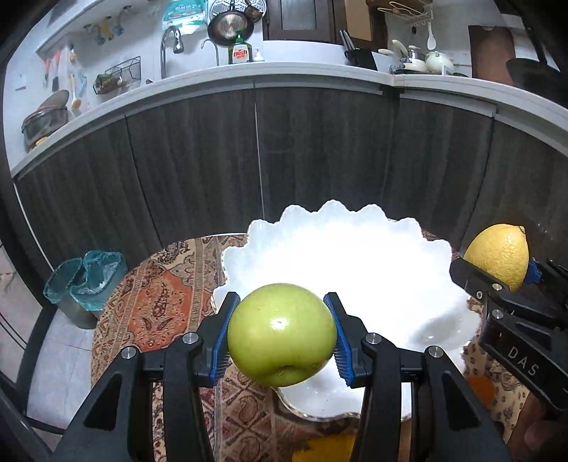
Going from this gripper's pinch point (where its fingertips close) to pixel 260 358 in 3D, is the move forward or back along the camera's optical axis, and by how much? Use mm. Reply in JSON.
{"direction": "back", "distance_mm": 60}

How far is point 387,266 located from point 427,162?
39.4 centimetres

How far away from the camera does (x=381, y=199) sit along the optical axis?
745mm

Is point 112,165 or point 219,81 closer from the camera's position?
point 219,81

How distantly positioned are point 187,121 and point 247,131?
0.576 ft

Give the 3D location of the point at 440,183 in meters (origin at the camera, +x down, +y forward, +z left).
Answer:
(-0.147, 0.434, -0.402)

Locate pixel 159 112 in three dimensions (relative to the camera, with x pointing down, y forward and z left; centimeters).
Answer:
(-36.7, 47.2, 34.9)

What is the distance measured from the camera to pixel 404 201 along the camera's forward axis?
0.60 meters

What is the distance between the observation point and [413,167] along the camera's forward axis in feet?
1.74

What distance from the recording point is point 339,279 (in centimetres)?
27.9

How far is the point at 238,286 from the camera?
0.22 meters

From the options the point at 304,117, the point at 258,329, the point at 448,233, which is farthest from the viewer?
the point at 304,117

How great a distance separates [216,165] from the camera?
601 millimetres

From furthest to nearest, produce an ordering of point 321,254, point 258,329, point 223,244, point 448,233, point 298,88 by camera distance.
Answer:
point 298,88
point 448,233
point 223,244
point 321,254
point 258,329

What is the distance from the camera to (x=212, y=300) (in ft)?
0.58

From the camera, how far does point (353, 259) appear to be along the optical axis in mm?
298

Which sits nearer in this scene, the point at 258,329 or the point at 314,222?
the point at 258,329

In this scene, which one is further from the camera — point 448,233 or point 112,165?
point 112,165

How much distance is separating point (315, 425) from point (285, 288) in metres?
0.15

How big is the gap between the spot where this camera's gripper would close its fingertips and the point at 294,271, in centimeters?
15.6

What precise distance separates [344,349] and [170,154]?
0.67 m

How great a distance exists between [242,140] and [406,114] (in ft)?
1.63

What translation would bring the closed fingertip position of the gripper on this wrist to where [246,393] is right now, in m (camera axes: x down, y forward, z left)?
(0.107, 0.037, 0.033)

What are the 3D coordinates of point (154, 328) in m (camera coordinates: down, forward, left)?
(0.106, 0.217, 0.154)

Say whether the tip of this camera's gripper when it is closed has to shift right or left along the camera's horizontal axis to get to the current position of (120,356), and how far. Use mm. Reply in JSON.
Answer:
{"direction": "left", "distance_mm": 58}

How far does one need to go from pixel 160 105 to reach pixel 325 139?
50.0cm

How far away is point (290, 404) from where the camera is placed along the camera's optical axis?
0.11 meters
